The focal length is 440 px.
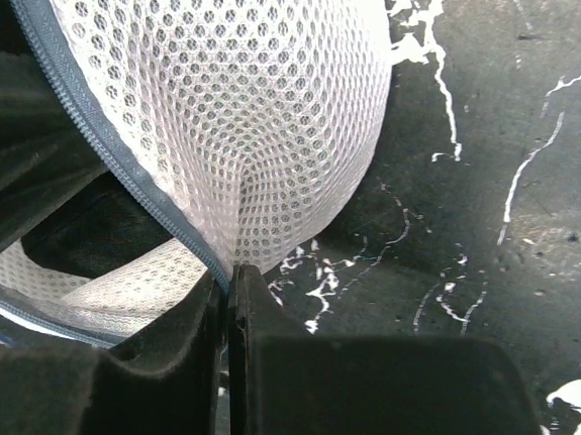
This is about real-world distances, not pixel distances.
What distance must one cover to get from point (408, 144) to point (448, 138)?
0.049 feet

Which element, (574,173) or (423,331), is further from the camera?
(423,331)

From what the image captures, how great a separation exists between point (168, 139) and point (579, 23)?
0.144m

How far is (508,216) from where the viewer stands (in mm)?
181

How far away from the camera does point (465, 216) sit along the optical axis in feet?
0.610

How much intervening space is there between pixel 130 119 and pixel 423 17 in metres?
0.124

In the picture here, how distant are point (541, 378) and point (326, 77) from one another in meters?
0.162

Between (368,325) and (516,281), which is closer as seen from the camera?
(516,281)

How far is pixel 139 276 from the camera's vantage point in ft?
0.504

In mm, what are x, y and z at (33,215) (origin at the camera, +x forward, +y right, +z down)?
(109, -68, -1)

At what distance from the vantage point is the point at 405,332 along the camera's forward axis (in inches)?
8.27

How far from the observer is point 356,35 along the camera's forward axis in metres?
0.135

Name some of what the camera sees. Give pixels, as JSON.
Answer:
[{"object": "mesh", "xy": [249, 109]}]

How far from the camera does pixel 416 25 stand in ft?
0.559

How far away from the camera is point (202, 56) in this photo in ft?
0.360

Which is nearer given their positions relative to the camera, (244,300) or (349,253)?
(244,300)

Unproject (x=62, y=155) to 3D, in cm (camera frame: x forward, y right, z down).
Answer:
(10.3, -5.6, -1.5)

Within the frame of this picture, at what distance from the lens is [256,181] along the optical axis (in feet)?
0.447
